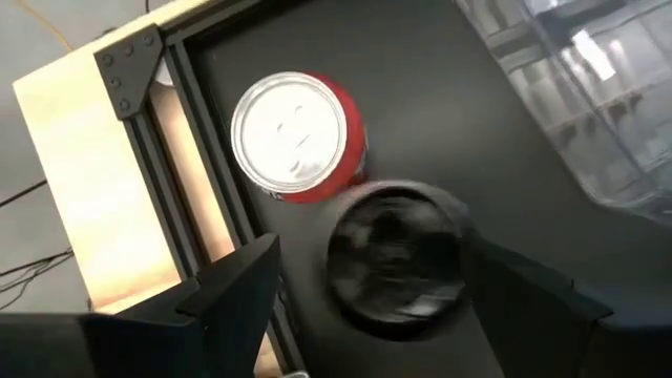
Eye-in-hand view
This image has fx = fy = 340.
The estimated depth of the red can from the camera is 0.154 metres.
The estimated width of the red can is 0.063 metres.
